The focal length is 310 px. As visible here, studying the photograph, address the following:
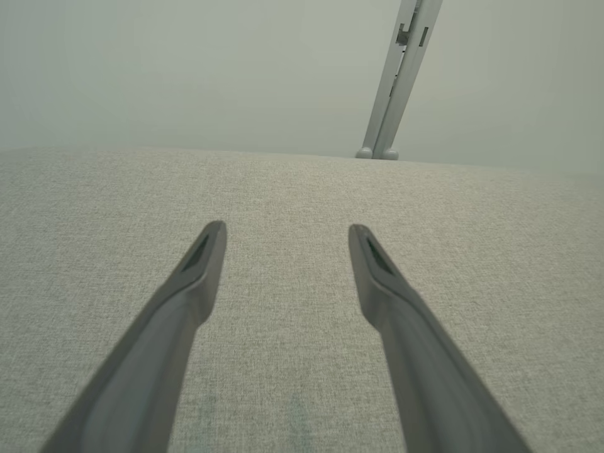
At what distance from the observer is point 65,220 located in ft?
0.79

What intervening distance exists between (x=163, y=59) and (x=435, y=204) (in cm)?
53.3

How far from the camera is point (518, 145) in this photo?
0.75m

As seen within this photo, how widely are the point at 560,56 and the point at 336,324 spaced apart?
30.41 inches

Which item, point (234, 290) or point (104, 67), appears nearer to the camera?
point (234, 290)

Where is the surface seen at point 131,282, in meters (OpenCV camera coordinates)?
(-0.118, 0.039, 0.204)

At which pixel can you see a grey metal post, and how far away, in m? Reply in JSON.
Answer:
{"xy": [398, 82], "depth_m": 0.624}

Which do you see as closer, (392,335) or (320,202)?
(392,335)

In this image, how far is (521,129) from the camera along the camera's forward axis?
0.73 meters

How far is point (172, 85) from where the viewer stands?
0.57 metres

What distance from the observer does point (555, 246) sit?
303 millimetres

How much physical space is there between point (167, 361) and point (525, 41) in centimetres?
81.2

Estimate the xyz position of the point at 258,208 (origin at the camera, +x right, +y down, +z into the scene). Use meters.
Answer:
(-0.040, -0.017, 0.282)

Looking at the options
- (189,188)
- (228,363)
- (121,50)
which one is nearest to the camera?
(228,363)

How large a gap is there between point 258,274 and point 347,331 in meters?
0.07

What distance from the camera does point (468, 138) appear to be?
72.8 centimetres

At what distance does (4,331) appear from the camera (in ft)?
0.55

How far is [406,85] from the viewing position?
2.070 ft
